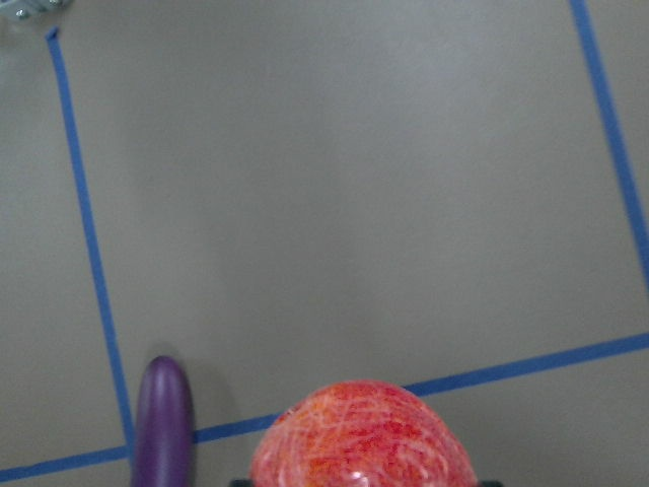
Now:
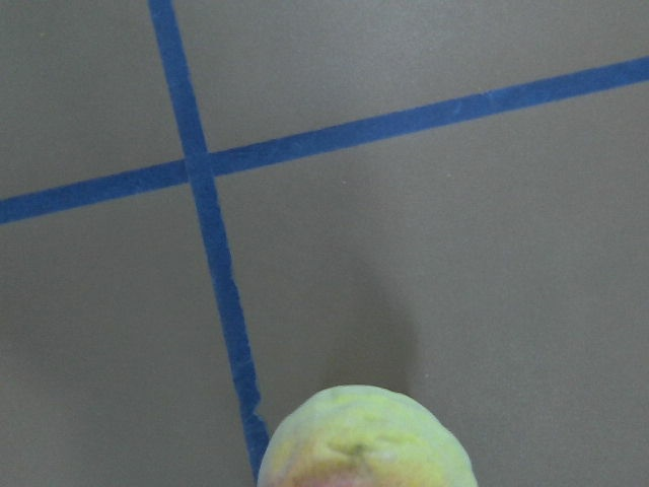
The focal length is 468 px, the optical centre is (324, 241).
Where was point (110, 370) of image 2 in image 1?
out of view
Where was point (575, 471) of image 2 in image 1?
out of view
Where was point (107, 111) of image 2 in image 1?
[94, 415]
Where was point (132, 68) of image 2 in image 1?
[105, 394]
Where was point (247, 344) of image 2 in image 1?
out of view
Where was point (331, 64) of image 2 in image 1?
[200, 394]
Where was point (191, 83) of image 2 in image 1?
[132, 402]
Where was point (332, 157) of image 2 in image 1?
[201, 444]
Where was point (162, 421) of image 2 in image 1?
out of view
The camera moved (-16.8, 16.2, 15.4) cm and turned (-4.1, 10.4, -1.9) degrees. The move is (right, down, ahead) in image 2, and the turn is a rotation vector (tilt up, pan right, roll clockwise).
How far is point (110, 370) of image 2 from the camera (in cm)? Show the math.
Match in image 1: out of view, so can't triangulate
Estimated depth ≈ 19.4 cm
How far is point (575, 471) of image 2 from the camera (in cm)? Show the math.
Match in image 1: out of view, so can't triangulate
Estimated depth ≈ 19.6 cm
